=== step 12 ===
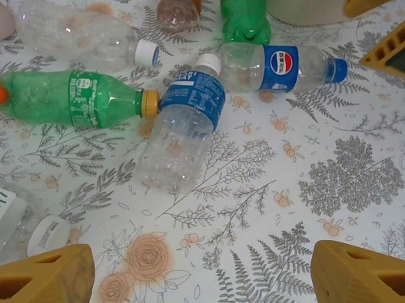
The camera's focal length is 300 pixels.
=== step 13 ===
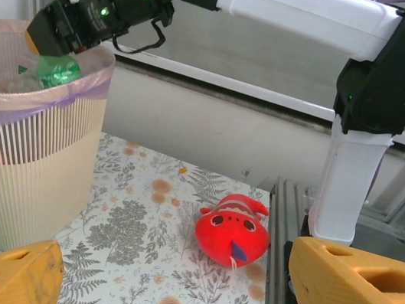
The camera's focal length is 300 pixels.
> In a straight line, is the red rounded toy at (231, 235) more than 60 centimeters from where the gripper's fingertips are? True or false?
false
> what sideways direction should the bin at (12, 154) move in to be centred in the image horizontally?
right
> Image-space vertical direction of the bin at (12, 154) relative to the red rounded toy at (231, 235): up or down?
up
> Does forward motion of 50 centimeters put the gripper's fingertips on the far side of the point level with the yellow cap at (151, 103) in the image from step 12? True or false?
true
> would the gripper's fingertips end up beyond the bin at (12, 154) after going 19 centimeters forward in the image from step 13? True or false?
false
